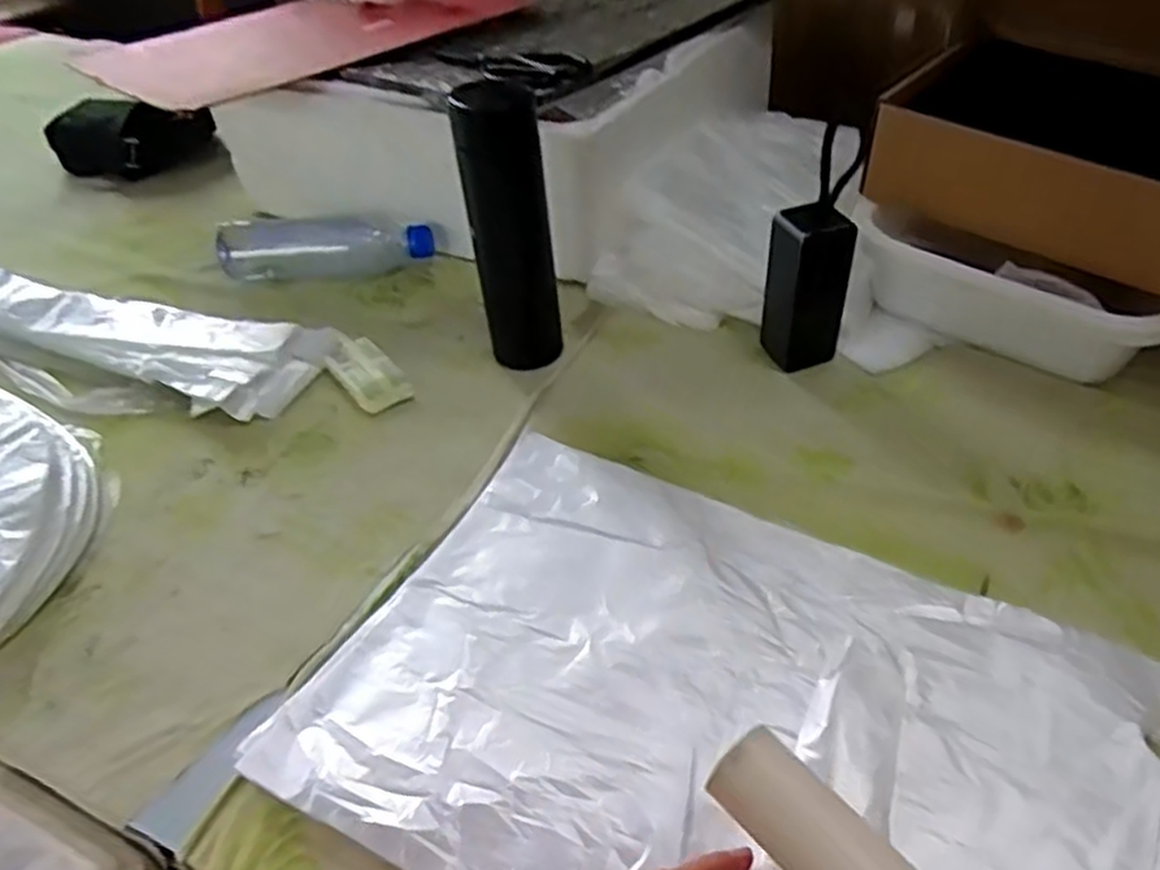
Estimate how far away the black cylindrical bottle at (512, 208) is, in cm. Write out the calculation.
Endpoints: (486, 79), (529, 370)
True size ≈ 24.3 cm
Apparent size = sqrt((529 - 486)^2 + (370 - 79)^2) = 294 px
Focal length ≈ 800 px
Depth = focal length * true size / apparent size = 800 * 24.3 / 294 = 66.1 cm
